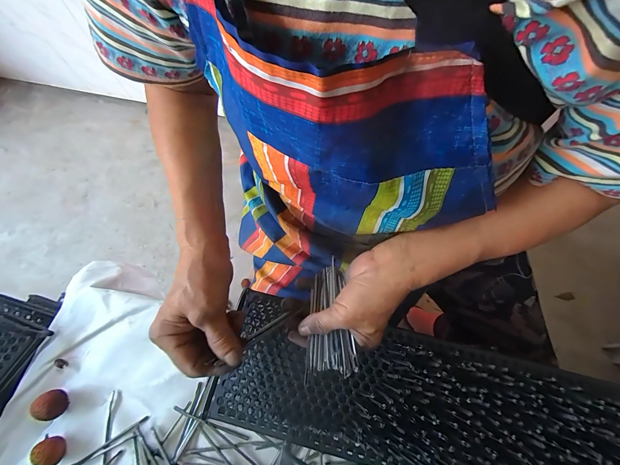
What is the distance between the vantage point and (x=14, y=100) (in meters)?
1.339

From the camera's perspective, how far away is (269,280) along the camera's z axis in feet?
1.497

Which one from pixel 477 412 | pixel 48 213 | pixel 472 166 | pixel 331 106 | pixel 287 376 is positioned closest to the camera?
pixel 331 106

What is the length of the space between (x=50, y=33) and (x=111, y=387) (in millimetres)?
1390

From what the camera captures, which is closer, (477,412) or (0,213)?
(477,412)

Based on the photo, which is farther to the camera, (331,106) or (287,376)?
(287,376)

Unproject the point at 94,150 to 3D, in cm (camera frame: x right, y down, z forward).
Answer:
(-91.3, -34.7, 122.2)

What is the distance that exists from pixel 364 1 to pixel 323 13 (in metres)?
0.021

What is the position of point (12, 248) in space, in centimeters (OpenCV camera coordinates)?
(-114.4, 6.1, 110.7)

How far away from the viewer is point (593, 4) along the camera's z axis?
118mm

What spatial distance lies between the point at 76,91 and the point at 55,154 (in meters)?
0.337

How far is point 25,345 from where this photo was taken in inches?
15.35

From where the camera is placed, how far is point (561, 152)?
0.234 m

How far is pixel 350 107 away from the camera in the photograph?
0.142 meters

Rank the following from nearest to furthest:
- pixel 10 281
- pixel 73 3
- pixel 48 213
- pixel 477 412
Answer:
pixel 477 412, pixel 73 3, pixel 10 281, pixel 48 213

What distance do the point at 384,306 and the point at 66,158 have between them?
1.514 meters

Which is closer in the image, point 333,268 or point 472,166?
point 472,166

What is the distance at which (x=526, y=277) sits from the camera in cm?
43.5

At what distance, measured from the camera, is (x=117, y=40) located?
0.248 metres

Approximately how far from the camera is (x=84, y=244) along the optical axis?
1.097 m

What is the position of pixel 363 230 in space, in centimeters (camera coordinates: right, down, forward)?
(5.5, -0.2, 29.2)

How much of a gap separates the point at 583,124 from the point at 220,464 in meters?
0.507

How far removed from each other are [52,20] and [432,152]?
1564 millimetres
